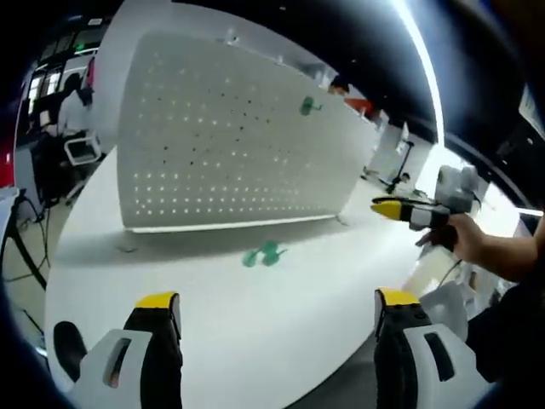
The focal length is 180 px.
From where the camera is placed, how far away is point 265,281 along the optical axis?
0.325 meters

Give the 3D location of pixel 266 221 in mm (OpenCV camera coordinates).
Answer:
(-24, 35, 491)

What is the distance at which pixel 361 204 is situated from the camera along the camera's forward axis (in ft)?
3.210

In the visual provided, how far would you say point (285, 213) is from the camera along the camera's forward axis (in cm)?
51.6

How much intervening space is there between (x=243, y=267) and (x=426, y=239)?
0.343 m

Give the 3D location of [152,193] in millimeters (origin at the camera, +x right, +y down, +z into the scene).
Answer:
(-227, -28, 276)

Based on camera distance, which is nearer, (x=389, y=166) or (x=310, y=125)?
(x=310, y=125)

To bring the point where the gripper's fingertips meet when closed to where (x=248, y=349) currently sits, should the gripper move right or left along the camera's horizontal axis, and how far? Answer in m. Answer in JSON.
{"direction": "left", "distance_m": 0.036}

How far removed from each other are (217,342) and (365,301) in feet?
1.082

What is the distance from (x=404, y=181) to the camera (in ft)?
12.572

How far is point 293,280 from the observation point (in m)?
0.348

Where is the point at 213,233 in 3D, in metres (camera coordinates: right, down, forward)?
(-0.140, 0.056, 0.389)

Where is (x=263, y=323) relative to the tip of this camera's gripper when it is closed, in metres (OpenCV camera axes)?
(-0.017, 0.131, 0.121)

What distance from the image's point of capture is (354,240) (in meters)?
0.579

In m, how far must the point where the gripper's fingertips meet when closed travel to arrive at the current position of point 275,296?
0.206

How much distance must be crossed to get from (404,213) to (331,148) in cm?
29.7

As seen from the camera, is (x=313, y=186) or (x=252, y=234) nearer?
(x=252, y=234)

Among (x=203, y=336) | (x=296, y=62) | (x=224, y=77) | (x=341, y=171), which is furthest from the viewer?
(x=296, y=62)

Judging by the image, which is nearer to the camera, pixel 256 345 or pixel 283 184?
pixel 256 345

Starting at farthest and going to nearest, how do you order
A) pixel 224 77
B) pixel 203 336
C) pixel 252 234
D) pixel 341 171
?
pixel 341 171
pixel 252 234
pixel 224 77
pixel 203 336

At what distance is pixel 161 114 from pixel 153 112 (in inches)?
0.55

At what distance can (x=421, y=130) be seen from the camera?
12.201ft

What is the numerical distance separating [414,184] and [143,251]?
17.935 ft

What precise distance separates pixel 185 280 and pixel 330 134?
464 millimetres

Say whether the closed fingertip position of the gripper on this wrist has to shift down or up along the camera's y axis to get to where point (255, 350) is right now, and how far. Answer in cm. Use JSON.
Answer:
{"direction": "down", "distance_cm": 15.3}

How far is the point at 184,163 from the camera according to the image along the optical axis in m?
0.283

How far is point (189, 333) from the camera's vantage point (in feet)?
0.617
